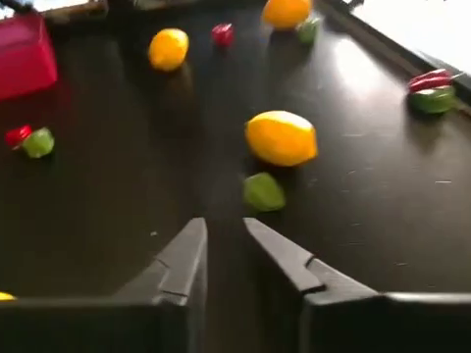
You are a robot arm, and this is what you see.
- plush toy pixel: Not in this picture.
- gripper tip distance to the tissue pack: Not in view.
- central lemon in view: YES.
